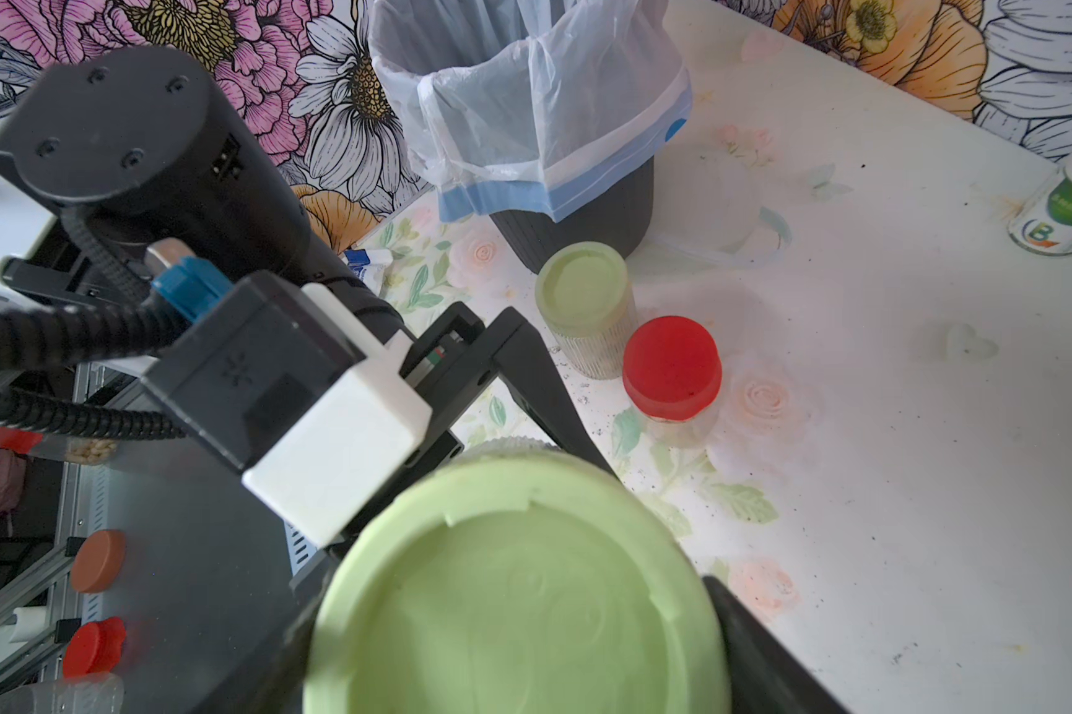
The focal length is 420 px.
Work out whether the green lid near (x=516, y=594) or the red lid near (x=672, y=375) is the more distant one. Farther: the red lid
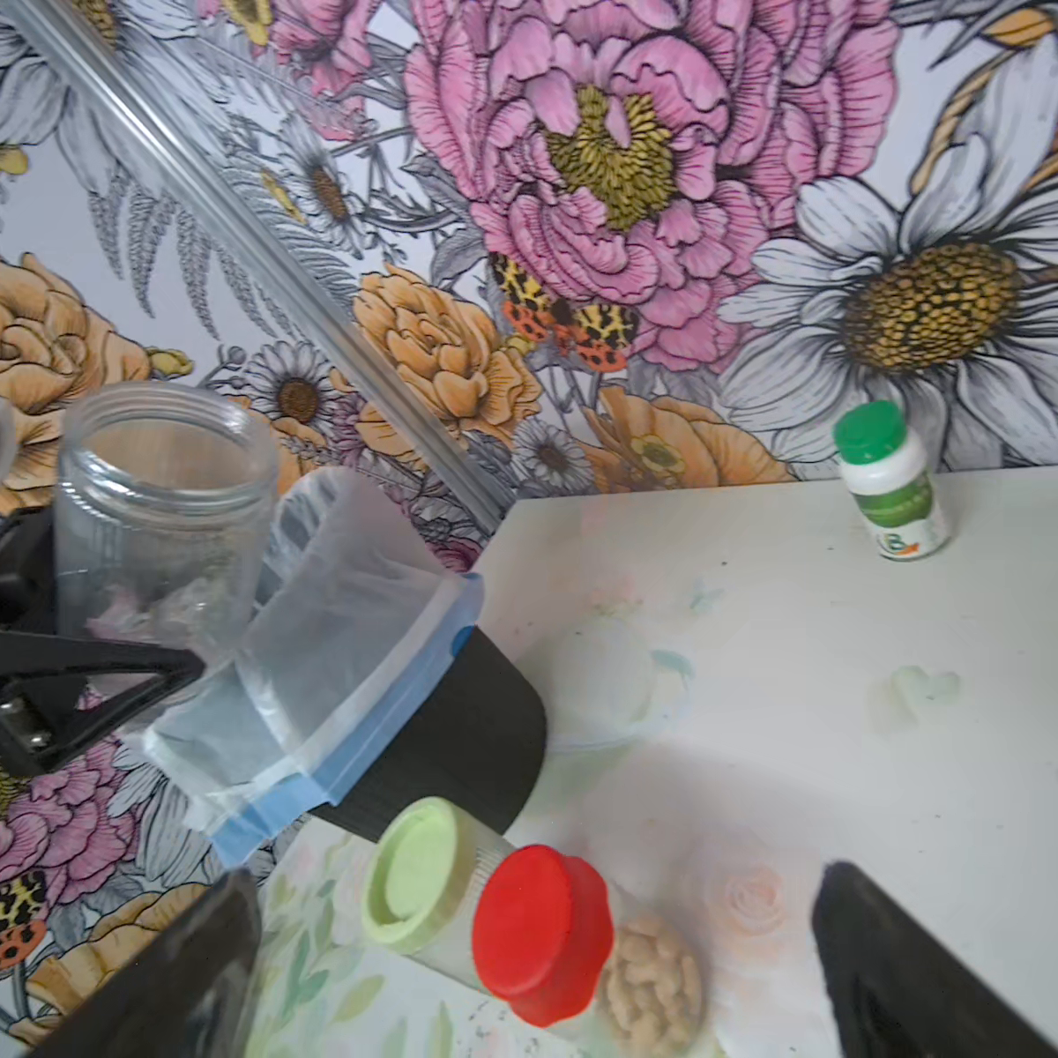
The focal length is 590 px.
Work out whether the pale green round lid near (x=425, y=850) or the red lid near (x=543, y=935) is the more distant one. Farther: the pale green round lid
